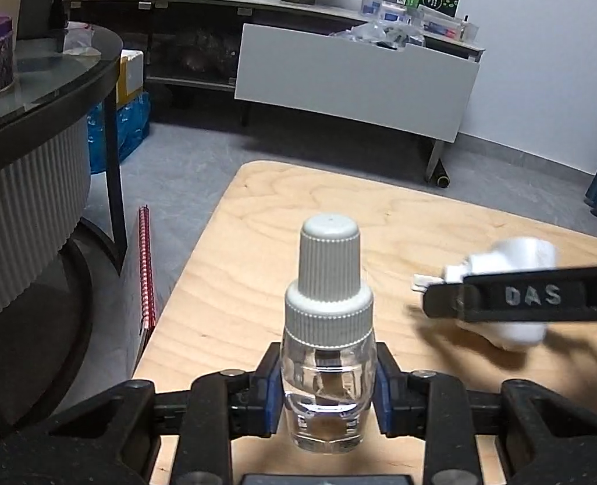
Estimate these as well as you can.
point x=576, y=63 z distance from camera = 50.9 in
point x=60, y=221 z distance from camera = 17.9 in
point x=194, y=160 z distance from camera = 46.6 in
